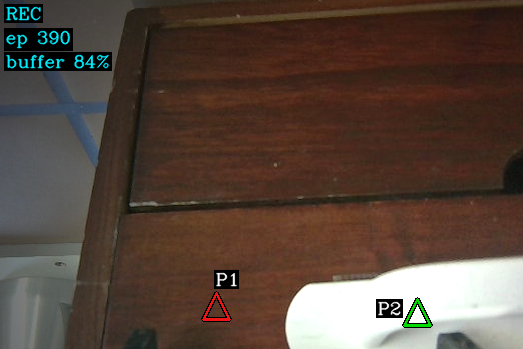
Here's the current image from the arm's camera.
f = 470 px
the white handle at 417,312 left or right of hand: right
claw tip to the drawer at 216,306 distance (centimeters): 2.9
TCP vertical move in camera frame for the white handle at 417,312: up
